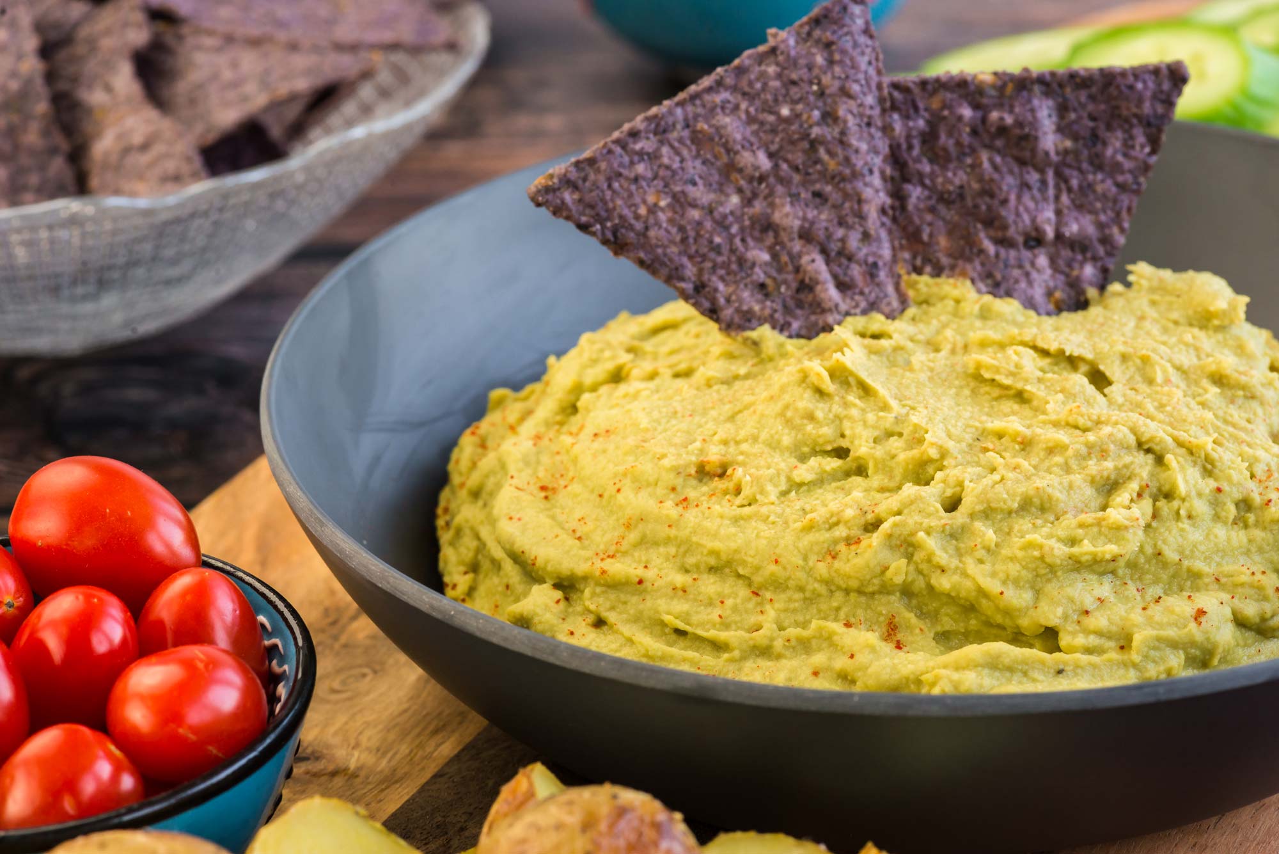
The camera sees the cherry tomato at 185,711 at a depth of 0.29 metres.
The roasted potato at 522,793 has a depth from the camera of 0.28 metres.
Seen from the camera, the red cherry tomato at 100,529 lies at a depth of 0.33 metres.
Measured in 3D, the distance from the roasted potato at 522,793 to the red cherry tomato at 100,529 is 0.10 metres.
Depth comparison of the point at 1035,719 and the point at 1103,368: the farther is the point at 1103,368.
Along the camera's viewing axis, the point at 513,521 is 0.36 metres out.
